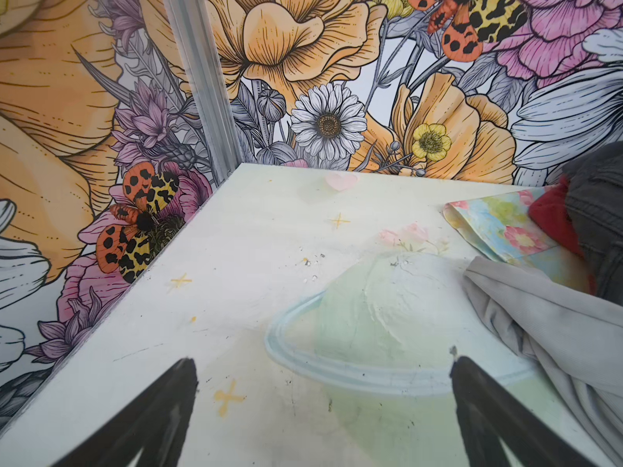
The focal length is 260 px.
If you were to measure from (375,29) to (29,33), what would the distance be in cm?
35.6

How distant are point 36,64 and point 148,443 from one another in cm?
31.6

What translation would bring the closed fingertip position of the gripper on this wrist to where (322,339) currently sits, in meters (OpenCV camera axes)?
(0.006, 0.040, 0.141)

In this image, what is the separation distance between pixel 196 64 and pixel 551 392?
21.24 inches

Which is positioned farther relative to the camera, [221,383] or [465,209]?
[465,209]

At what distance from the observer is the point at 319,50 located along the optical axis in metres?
0.371

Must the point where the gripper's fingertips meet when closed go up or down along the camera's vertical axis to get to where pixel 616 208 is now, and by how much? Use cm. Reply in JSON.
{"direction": "up", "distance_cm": 6.7}

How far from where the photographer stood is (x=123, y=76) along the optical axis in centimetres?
31.0

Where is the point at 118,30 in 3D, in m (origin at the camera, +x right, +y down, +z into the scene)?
(-0.215, -0.213, 0.298)

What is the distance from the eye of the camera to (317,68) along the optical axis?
38.7 cm

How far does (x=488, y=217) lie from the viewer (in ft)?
0.997

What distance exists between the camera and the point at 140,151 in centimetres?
34.5

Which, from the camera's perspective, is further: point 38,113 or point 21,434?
point 38,113

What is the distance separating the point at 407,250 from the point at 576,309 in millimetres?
152

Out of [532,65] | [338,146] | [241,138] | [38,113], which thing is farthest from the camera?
[241,138]

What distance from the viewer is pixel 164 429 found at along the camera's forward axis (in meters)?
0.084

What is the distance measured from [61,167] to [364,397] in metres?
0.340

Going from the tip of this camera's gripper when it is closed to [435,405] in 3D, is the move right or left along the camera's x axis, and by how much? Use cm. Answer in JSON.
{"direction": "right", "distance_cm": 8.8}

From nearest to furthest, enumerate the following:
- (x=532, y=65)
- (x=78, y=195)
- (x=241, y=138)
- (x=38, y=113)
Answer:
(x=38, y=113), (x=78, y=195), (x=532, y=65), (x=241, y=138)

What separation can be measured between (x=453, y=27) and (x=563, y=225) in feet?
0.848

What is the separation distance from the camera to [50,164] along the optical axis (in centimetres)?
25.8

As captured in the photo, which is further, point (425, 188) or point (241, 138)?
point (241, 138)

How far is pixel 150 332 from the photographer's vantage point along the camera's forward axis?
0.257m

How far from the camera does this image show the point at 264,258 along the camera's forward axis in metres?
0.312

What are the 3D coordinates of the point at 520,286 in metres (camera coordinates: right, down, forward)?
(0.161, 0.038, 0.195)

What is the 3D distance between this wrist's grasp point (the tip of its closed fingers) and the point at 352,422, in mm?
126

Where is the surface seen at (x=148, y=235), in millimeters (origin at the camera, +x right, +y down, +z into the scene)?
(-224, 2, 376)
